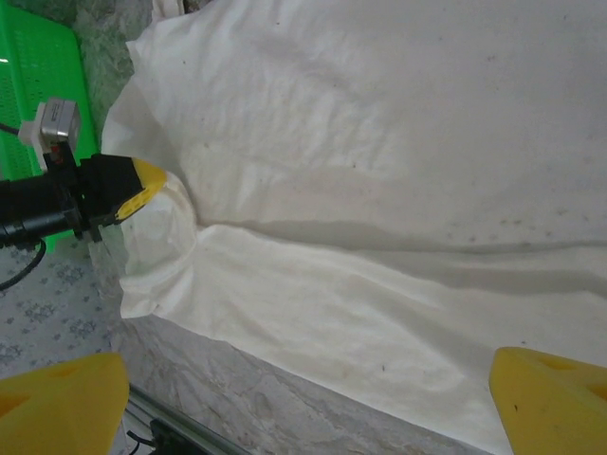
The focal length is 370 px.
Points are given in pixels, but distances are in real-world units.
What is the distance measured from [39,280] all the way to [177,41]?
1.943 ft

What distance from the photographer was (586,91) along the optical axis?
0.527 ft

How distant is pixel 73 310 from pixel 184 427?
15.19 inches

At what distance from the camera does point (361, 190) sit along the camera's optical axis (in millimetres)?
253

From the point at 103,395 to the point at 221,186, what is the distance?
0.30 meters

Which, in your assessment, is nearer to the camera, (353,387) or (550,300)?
(550,300)

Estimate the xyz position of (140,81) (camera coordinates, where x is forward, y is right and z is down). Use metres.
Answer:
(0.450, -0.201, -0.179)

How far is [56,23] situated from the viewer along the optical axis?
543 millimetres

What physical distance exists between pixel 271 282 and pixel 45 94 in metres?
0.45

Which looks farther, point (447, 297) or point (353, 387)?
point (353, 387)

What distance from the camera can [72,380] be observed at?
2.98 inches

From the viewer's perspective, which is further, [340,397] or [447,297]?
[340,397]

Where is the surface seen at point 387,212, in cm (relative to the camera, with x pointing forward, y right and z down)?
(24.2, 5.4, -1.0)

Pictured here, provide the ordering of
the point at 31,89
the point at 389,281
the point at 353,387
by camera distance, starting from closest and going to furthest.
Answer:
the point at 389,281 < the point at 353,387 < the point at 31,89

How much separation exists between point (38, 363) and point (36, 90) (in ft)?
1.70

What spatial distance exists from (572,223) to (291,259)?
0.656 feet

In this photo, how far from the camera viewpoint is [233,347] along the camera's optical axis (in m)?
0.41

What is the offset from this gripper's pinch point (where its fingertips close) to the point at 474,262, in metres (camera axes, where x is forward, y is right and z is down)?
(0.115, 0.095, -0.016)

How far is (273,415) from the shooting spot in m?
0.38

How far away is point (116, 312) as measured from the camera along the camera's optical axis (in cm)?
68.6

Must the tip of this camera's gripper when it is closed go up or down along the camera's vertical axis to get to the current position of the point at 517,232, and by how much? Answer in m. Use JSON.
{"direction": "up", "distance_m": 0.033}

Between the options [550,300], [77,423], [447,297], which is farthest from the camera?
[447,297]

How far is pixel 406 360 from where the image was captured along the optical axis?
0.25m

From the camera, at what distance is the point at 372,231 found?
25.3 cm

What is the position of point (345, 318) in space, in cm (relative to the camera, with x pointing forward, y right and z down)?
(28.5, 3.1, 6.9)

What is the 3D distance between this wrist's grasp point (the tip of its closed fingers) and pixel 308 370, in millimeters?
251

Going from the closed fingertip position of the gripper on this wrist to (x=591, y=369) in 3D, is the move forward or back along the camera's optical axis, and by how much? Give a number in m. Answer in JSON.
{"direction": "back", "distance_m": 0.017}
